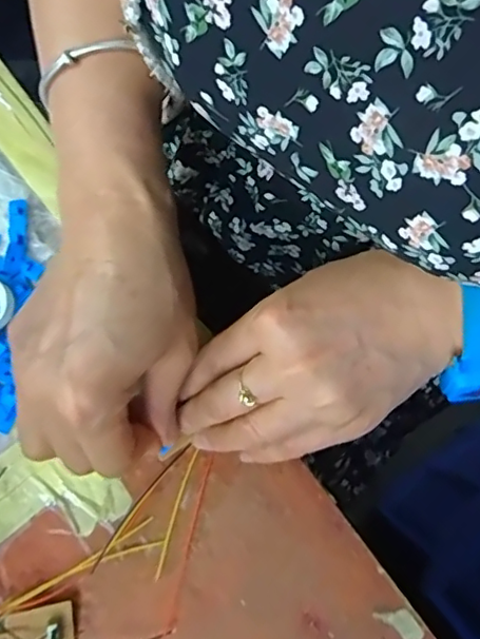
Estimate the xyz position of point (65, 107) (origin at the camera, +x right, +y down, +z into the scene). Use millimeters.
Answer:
(-77, -94, 260)

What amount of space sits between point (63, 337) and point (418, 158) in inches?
6.09

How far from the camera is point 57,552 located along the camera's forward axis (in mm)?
318

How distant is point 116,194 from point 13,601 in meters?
0.205

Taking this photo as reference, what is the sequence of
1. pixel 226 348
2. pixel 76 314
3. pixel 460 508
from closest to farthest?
pixel 76 314, pixel 226 348, pixel 460 508

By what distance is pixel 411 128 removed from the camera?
0.164 meters

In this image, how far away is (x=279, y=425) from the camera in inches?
10.51

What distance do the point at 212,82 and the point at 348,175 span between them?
5.5 cm

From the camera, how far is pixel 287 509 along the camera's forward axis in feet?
1.036

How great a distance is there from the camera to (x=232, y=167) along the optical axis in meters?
0.322

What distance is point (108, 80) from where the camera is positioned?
248 mm

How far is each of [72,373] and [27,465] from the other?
10.7 cm

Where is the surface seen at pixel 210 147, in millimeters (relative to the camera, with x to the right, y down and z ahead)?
(-16, -95, 320)

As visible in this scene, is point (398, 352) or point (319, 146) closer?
point (319, 146)

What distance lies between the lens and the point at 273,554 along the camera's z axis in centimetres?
31.4

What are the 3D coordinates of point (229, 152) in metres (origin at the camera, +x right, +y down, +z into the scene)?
(-0.006, -0.089, 0.312)

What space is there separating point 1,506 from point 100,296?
5.64 inches

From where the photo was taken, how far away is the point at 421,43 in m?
0.148

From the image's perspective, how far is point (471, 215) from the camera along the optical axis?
173 millimetres

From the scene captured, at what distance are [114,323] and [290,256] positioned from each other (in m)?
0.138

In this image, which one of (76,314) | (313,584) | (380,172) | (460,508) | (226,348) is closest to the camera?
(380,172)

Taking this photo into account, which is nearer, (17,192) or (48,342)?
(48,342)

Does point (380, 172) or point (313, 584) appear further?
point (313, 584)
